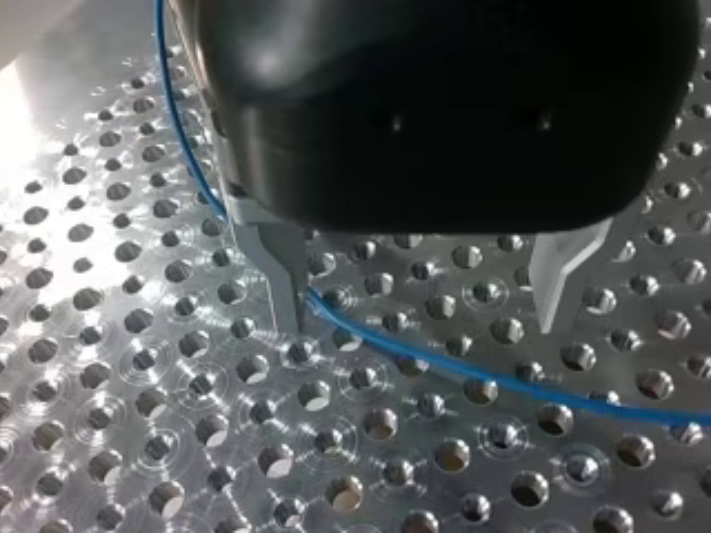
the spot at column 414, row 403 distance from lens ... 17.8 centimetres
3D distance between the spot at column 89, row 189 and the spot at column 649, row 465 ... 19.7 centimetres
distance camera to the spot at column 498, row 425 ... 17.2 centimetres
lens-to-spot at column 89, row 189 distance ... 24.0 centimetres
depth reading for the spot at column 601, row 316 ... 18.7 centimetres
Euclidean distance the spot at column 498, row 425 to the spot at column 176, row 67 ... 19.2 centimetres
